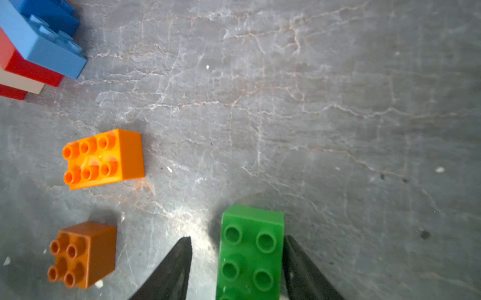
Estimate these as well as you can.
Query: how far is the green oblong brick located at (251,249) away from the gripper tips
Result: 0.6 inches.
